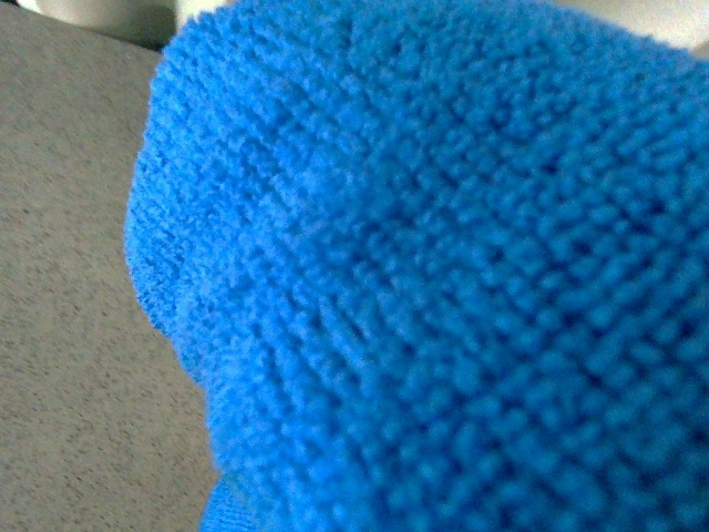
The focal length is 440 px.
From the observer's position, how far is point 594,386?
0.061 meters

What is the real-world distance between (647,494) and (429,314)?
0.119ft

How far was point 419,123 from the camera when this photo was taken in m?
0.078

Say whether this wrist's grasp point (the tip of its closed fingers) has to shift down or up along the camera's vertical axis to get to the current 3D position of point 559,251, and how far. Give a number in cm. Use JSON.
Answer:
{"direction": "up", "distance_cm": 2.6}

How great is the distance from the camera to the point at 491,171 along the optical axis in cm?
7.6

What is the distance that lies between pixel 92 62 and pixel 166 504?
39.7 centimetres

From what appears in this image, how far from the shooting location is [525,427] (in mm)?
61

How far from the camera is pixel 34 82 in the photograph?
386mm

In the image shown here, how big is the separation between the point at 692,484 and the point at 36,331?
0.413 m

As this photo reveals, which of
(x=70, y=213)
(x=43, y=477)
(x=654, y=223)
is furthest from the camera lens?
(x=70, y=213)

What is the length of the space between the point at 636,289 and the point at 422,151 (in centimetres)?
4.0

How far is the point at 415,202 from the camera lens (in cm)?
7.8

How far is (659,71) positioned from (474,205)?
4.1 centimetres

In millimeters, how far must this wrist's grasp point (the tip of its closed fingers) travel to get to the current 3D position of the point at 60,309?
352

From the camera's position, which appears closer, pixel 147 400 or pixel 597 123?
pixel 597 123

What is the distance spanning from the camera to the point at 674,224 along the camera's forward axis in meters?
0.062

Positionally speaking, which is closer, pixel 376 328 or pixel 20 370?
pixel 376 328

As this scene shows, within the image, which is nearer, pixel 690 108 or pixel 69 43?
pixel 690 108

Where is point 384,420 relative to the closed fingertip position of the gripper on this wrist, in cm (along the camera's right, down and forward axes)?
(-0.3, -0.1, -3.7)

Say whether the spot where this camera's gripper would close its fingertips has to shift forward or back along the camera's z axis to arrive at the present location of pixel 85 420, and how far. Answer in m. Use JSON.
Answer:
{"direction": "forward", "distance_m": 0.241}

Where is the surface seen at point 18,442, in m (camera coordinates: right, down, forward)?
(-0.249, 0.127, 0.324)

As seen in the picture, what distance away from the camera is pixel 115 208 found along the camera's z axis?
1.263 ft

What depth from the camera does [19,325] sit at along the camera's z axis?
340mm

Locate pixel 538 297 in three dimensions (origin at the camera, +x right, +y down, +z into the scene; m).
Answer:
(0.028, 0.004, 0.066)

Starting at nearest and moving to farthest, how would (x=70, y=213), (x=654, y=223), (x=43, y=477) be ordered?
(x=654, y=223), (x=43, y=477), (x=70, y=213)

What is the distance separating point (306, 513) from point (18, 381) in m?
0.375

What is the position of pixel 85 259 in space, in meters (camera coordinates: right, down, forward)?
(-0.226, -0.010, 0.367)
